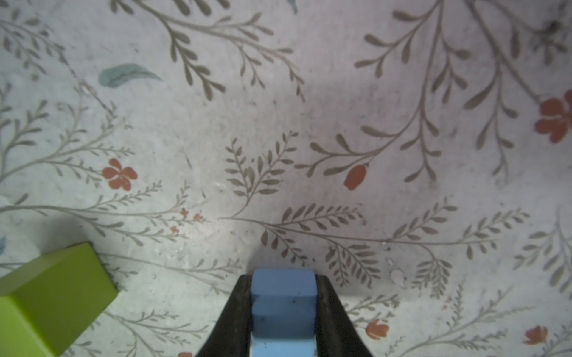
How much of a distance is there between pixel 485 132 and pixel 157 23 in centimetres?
13.2

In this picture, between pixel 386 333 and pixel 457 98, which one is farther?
pixel 386 333

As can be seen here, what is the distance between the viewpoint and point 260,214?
0.091 metres

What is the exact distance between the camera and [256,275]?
0.308 feet

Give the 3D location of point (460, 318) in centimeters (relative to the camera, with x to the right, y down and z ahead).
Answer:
(9.1, 6.9, 10.2)

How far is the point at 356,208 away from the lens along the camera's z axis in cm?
8.9

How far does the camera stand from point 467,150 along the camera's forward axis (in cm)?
8.1

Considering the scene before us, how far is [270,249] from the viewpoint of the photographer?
0.095m

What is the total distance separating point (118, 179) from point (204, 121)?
0.047 metres

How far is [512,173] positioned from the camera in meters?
0.083

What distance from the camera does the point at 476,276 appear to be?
96 millimetres

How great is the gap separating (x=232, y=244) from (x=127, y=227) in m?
0.050

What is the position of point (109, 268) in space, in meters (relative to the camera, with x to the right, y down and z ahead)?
(-0.087, 0.044, 0.100)

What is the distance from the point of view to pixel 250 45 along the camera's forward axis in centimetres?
7.4

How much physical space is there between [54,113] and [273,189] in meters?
0.095

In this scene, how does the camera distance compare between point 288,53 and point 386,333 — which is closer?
point 288,53
